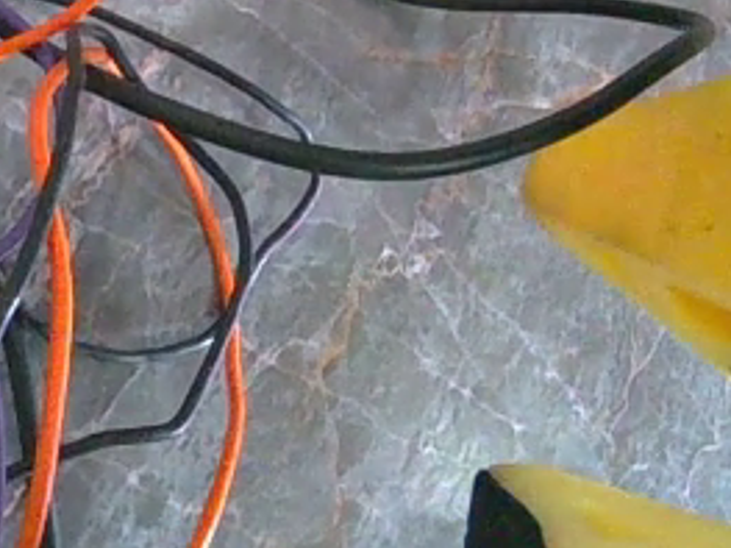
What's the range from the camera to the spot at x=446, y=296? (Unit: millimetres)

188

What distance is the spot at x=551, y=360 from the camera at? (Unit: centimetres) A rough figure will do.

20

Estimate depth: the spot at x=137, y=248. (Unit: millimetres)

156

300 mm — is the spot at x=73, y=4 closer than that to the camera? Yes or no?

yes

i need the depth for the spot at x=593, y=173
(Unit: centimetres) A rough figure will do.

15

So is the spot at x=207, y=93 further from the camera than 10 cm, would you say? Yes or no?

yes

